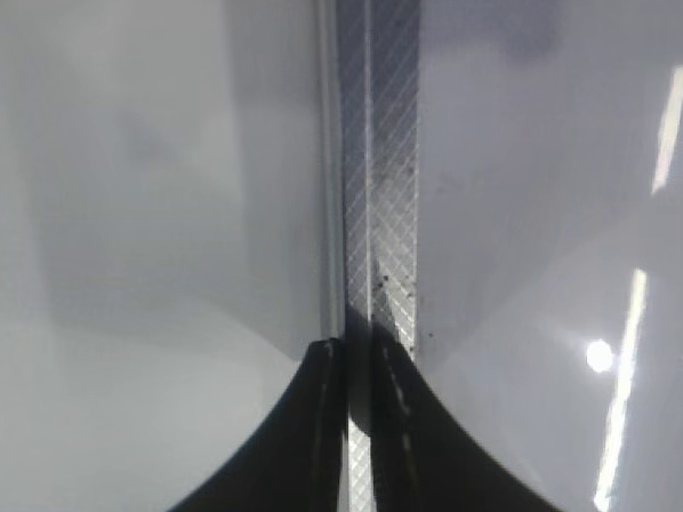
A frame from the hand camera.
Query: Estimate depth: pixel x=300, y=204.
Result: 11.6 cm
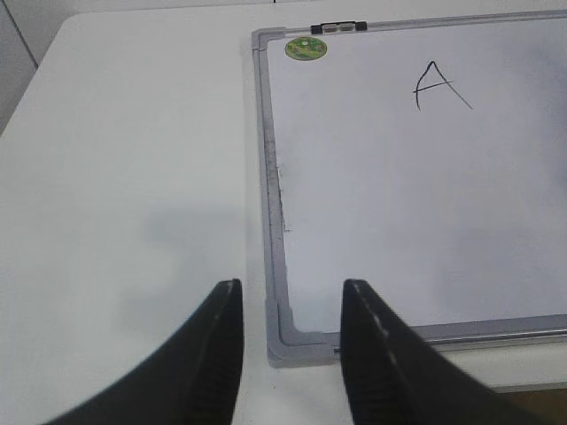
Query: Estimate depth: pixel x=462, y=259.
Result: 35.6 cm
